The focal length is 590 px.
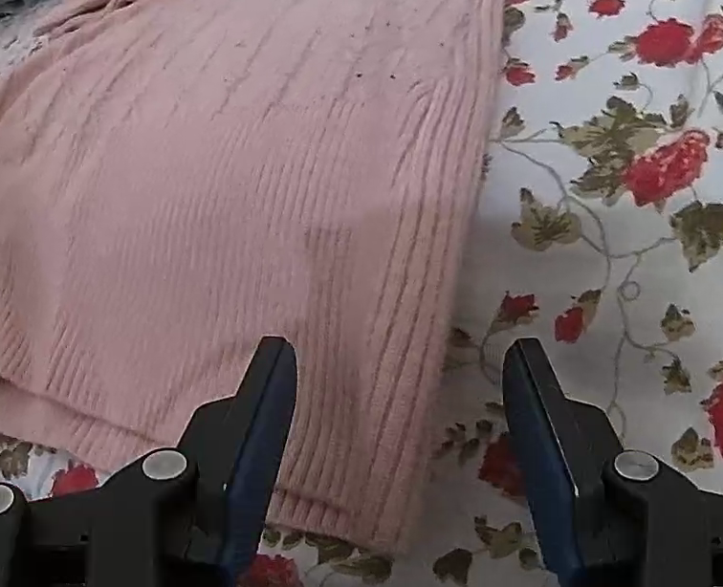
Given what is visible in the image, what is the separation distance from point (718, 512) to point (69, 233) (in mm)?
204

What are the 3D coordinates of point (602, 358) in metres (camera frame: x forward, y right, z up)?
(0.119, 0.051, -0.015)

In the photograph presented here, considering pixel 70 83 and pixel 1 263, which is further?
pixel 70 83

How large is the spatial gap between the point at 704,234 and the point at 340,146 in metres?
0.096

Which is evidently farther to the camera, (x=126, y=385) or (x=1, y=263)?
(x=1, y=263)

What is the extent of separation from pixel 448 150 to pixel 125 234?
105mm

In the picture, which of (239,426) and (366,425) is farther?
(366,425)

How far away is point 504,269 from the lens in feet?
0.438

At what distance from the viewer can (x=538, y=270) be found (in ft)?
0.426

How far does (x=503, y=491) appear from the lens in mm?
117

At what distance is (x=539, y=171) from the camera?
13.2 centimetres

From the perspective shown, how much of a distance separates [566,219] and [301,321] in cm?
6.6

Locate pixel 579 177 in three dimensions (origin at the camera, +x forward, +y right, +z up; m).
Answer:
(0.128, 0.050, 0.026)

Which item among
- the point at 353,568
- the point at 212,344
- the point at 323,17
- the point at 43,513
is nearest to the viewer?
the point at 43,513

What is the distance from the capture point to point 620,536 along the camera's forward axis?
0.220 feet

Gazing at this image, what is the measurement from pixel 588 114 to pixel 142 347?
0.133 meters

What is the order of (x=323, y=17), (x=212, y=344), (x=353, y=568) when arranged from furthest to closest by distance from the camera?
(x=323, y=17)
(x=212, y=344)
(x=353, y=568)

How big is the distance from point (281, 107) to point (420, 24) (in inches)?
2.03

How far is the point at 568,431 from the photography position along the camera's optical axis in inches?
3.38

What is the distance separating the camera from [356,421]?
0.411ft

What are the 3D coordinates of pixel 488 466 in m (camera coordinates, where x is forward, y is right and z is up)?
(0.122, 0.027, -0.038)

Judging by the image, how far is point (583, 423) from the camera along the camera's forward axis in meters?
0.088

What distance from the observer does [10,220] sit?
0.214m
